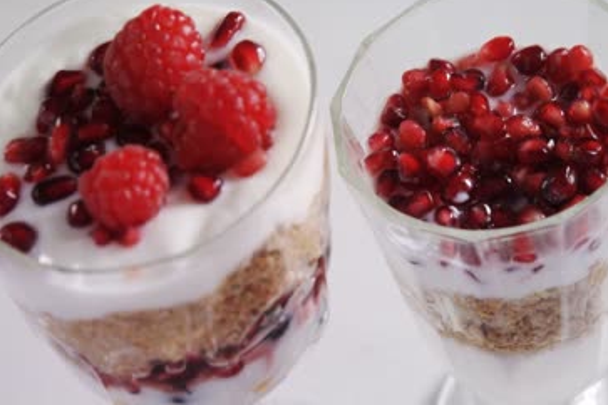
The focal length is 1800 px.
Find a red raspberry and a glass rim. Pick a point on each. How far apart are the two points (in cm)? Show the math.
Red raspberry: pixel (151, 61), depth ≈ 34.8 cm
Glass rim: pixel (159, 260), depth ≈ 32.4 cm
Difference in the image plane ≈ 3.8 cm
Depth difference = 34.8 − 32.4 = 2.4 cm
Straight-line distance = √(difference in the image plane² + depth difference²) = √(3.8² + 2.4²) = 4.5 cm
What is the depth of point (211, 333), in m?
0.343
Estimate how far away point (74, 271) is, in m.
0.327
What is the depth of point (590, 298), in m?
0.358
